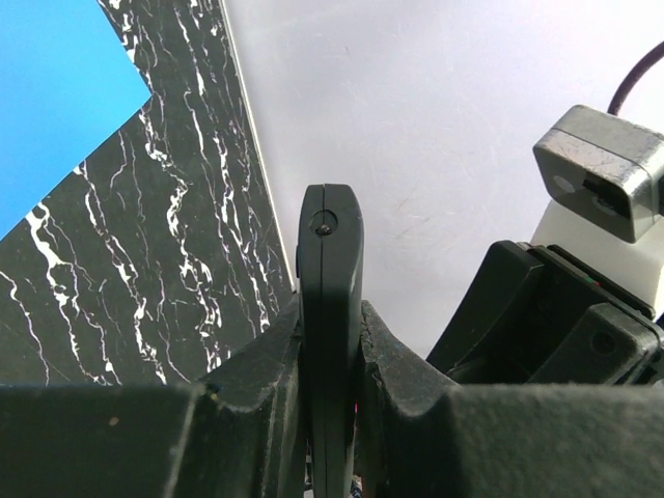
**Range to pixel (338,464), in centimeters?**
11.3 centimeters.

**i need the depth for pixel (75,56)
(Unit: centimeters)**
35.3 centimeters.

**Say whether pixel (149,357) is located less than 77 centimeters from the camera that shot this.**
Yes.

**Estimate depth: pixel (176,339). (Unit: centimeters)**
44.7 centimeters.

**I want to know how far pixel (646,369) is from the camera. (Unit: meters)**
0.158 meters.

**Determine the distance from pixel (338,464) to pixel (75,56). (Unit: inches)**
14.8 inches.

